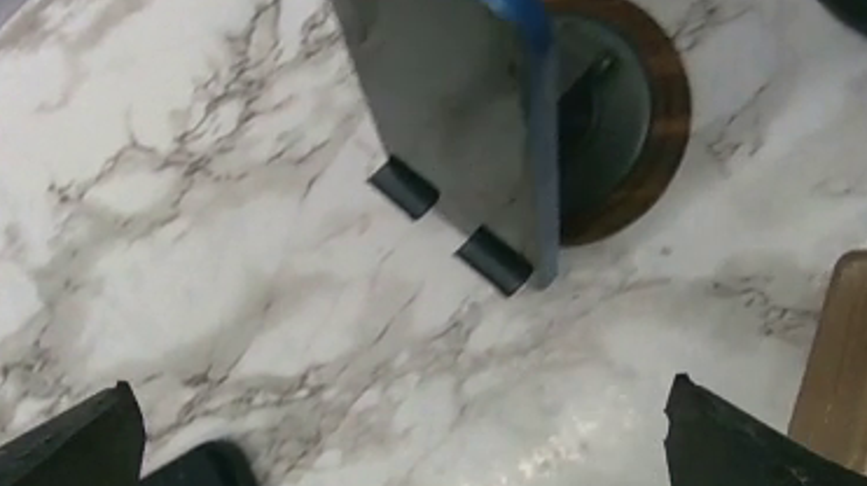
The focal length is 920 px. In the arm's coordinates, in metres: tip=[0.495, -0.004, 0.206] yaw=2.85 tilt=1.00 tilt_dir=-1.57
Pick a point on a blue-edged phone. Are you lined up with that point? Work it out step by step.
Blue-edged phone: at (449, 43)
Spot straight below the gripper: (650, 373)
Error right in the image ≈ -0.011 m
Error up in the image ≈ 0.076 m
Image right, in the arm's axes = (cos(yaw), sin(yaw)) = (cos(2.85), sin(2.85)) = (-0.958, 0.287)
Image up, in the arm's axes = (-sin(yaw), cos(yaw)) = (-0.287, -0.958)
Move = error right * image right + error up * image up = -0.011 * (-0.958, 0.287) + 0.076 * (-0.287, -0.958) = (-0.011, -0.076) m
Target = tip + move = (0.495, -0.004) + (-0.011, -0.076) = (0.484, -0.080) m
Distance to move = sqrt((-0.011)^2 + (-0.076)^2) = 0.077 m
Lined up (within 0.02 m)? 0.077 >= 0.02, so no
